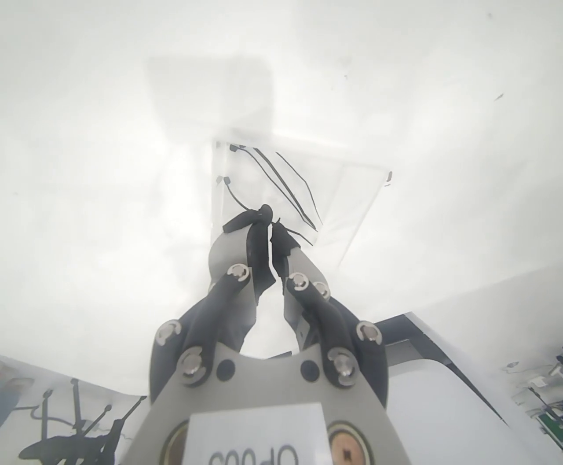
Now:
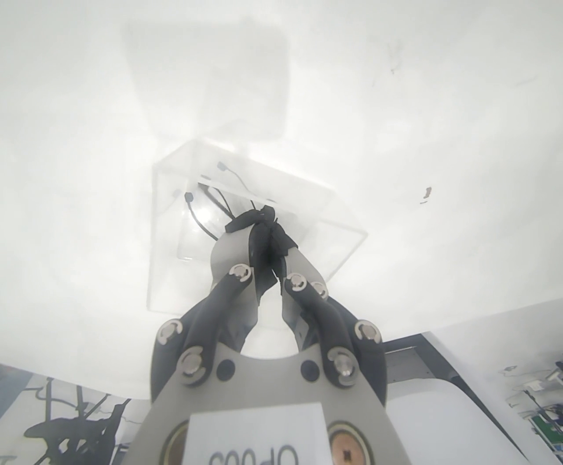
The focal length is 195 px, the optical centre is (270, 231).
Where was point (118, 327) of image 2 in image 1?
[120, 316]
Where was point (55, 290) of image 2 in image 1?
[62, 279]
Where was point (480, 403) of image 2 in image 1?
[466, 380]
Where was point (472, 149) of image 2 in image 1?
[421, 136]
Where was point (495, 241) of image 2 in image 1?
[457, 219]
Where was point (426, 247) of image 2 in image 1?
[397, 226]
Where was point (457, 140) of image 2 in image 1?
[407, 128]
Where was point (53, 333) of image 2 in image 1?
[58, 324]
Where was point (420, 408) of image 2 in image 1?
[409, 387]
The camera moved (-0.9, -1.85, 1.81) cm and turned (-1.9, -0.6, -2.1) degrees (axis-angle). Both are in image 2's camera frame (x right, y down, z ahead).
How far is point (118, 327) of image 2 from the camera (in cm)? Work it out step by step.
In image 1: (120, 316)
Lens distortion: small
Without the rotation = (120, 316) rotated by (1.9, 0.6, 2.1) degrees = (122, 302)
Parallax in y = 302 − 327 = -25 px
Pixels from centre = 302 − 231 = 71 px
Depth = (focal length × move down − pixels from centre × move ahead) / parallax = (195 × (-1.85) − 71 × 1.81) / (-25) = (-360.75 − 128.51) / (-25) = -489.26 / (-25) = 19.6 cm
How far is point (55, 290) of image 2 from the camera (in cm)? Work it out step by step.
In image 1: (62, 279)
Lens distortion: small
Without the rotation = (62, 279) rotated by (1.9, 0.6, 2.1) degrees = (66, 264)
Parallax in y = 264 − 290 = -26 px
Pixels from centre = 264 − 231 = 33 px
Depth = (focal length × move down − pixels from centre × move ahead) / parallax = (195 × (-1.85) − 33 × 1.81) / (-26) = (-360.75 − 59.73) / (-26) = -420.48 / (-26) = 16.2 cm
